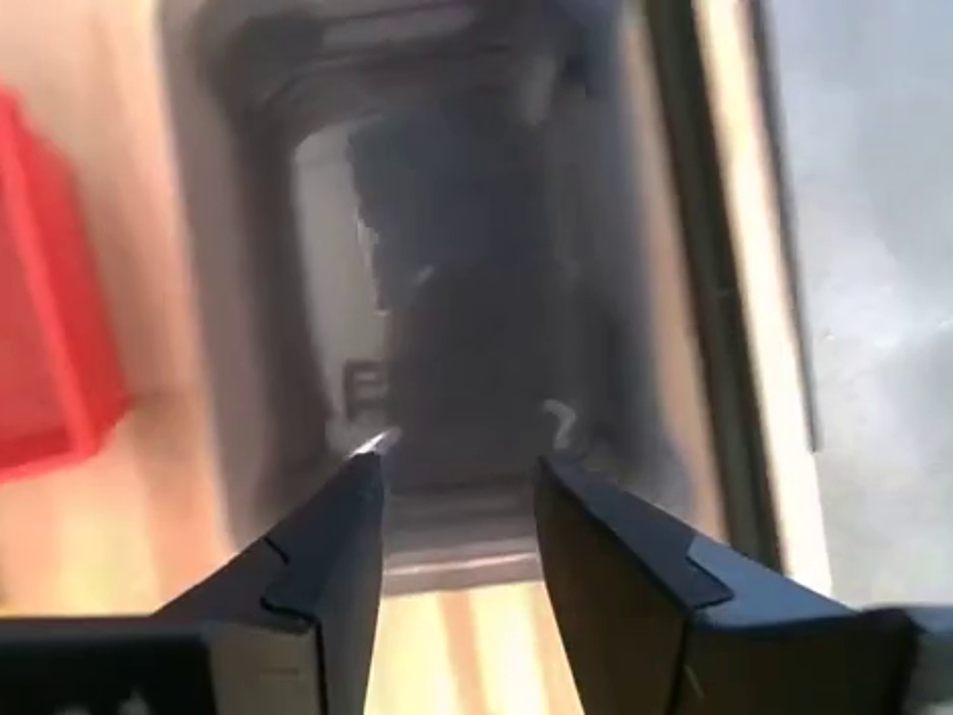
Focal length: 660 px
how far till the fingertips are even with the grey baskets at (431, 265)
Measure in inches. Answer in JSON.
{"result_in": 8.5}
